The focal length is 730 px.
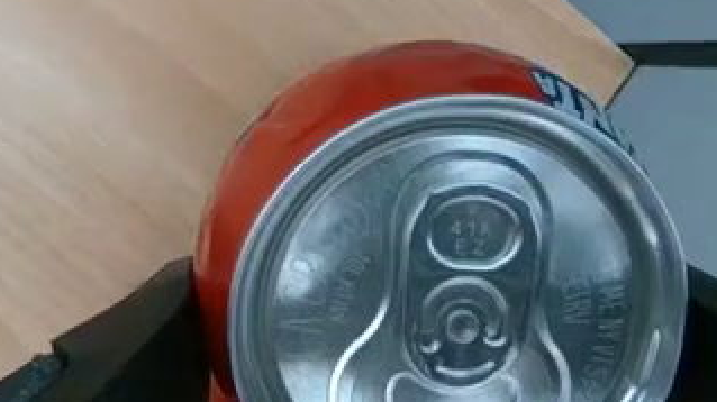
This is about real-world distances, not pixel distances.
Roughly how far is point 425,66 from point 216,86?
0.132 m

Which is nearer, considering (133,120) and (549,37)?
(133,120)

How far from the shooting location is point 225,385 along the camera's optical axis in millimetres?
93

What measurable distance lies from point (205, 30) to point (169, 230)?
0.195 ft

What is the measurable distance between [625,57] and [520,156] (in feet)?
0.564

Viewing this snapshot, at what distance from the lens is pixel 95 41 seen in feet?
0.664

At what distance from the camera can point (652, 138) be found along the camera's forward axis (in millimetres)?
292

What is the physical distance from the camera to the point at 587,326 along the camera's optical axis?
0.292ft

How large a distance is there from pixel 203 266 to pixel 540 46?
16.7cm

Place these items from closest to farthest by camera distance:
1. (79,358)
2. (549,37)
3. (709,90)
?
1. (79,358)
2. (549,37)
3. (709,90)

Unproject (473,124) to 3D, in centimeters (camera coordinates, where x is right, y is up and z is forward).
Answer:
(1.3, 0.9, 8.3)

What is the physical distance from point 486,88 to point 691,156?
24.6cm

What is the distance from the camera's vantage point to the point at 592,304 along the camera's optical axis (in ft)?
0.291

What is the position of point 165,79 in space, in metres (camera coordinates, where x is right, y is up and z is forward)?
(-0.056, 0.035, 0.208)

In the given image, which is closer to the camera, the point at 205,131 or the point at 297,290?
the point at 297,290

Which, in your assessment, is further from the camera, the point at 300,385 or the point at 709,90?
the point at 709,90

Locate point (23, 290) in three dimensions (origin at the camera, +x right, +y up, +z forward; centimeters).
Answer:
(-9.7, -2.6, 21.0)

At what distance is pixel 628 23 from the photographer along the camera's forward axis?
0.924ft

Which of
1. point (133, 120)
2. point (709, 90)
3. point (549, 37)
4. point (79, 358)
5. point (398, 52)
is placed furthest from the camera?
point (709, 90)

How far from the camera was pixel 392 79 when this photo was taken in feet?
0.291

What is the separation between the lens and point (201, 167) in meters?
0.214

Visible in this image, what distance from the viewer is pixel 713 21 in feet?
0.948

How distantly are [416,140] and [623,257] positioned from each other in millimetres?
29
